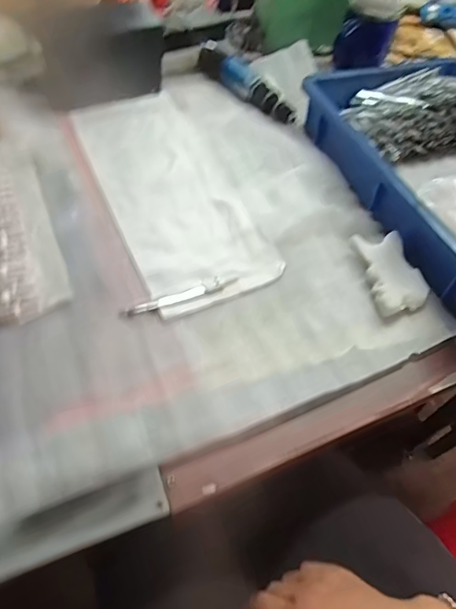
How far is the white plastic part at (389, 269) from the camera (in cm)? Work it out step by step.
Edge pixels: (354, 235), (387, 318)
Physical span across the line of sight ≈ 10.0 cm
Apparent span = sqrt((387 - 354)^2 + (318 - 235)^2) = 89 px
Focal length ≈ 450 px
Distance = focal length * physical span / apparent span = 450 * 10.0 / 89 = 50.6 cm
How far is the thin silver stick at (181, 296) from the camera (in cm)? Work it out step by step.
Edge pixels: (125, 317), (238, 277)
Physical span across the line of sight ≈ 12.6 cm
Apparent span = sqrt((238 - 125)^2 + (317 - 277)^2) = 120 px
Distance = focal length * physical span / apparent span = 450 * 12.6 / 120 = 47.2 cm
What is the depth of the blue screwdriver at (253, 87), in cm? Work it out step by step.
Edge pixels: (200, 50), (296, 117)
Physical span across the line of sight ≈ 18.3 cm
Apparent span = sqrt((296 - 200)^2 + (117 - 50)^2) = 117 px
Distance = focal length * physical span / apparent span = 450 * 18.3 / 117 = 70.4 cm
